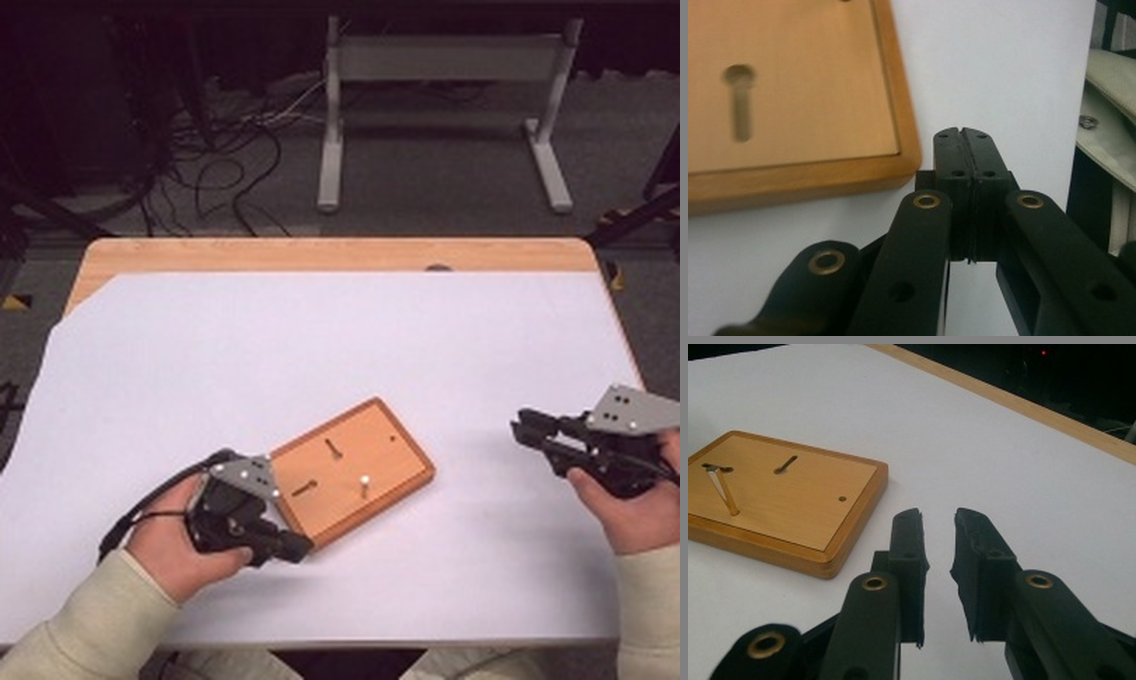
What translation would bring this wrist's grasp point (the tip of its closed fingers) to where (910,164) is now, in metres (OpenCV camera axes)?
(-0.015, 0.003, 0.017)

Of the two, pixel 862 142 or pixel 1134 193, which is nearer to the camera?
pixel 862 142

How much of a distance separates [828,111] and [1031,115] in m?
0.112

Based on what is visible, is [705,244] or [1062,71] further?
[1062,71]

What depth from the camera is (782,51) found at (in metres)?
0.127

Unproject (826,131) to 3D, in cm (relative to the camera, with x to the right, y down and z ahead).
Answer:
(-3.3, -1.4, 12.0)

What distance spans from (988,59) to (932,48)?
0.114ft

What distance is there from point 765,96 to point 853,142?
37mm

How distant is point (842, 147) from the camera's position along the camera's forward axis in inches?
4.69

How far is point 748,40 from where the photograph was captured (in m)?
0.125

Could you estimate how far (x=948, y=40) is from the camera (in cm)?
17.4

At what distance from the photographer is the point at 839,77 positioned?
0.130m

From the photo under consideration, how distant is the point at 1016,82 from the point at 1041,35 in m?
0.050

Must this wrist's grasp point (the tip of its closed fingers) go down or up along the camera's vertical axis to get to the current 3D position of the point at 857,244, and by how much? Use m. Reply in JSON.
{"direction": "down", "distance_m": 0.035}

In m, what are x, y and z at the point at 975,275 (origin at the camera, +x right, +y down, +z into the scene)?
(0.028, 0.047, 0.131)

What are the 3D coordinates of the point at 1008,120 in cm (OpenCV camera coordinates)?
(5.3, -2.6, 16.4)

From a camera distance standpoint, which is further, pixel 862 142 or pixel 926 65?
pixel 926 65

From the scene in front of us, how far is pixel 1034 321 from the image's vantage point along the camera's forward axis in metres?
0.064

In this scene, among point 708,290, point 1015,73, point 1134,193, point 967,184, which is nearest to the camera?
point 967,184

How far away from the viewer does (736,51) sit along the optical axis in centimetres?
12.3

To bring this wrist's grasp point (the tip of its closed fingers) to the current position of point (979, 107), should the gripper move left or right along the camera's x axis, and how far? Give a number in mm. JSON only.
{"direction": "right", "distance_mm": 22}

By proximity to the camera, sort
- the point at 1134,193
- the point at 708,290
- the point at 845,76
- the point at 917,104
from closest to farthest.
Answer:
1. the point at 708,290
2. the point at 845,76
3. the point at 917,104
4. the point at 1134,193

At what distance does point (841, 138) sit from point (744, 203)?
41 millimetres

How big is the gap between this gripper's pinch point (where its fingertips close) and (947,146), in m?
0.006

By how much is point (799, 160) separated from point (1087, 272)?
0.321 ft

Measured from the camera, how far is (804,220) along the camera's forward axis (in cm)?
12.3

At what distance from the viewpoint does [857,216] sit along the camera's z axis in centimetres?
12.9
